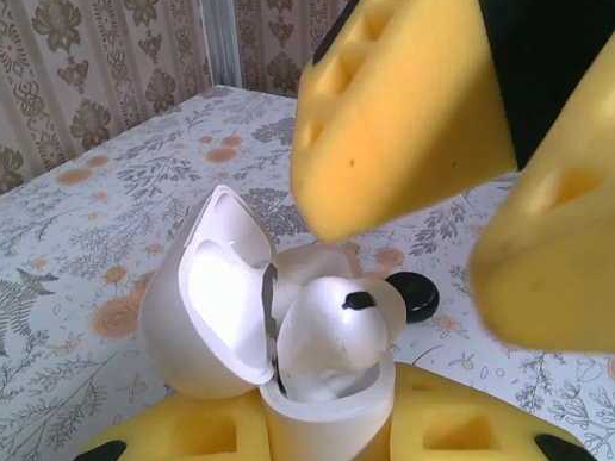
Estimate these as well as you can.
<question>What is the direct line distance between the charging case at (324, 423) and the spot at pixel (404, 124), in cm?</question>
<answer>I get 6 cm.</answer>
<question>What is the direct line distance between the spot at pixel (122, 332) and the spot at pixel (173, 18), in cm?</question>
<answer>I get 55 cm.</answer>
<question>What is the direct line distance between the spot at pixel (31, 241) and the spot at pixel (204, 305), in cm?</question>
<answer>I get 49 cm.</answer>
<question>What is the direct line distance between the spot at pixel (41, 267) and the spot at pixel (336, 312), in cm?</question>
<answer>I get 46 cm.</answer>
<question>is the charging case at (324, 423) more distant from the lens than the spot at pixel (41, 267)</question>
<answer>no</answer>
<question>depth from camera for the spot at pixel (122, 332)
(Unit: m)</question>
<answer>That's 0.38 m.</answer>
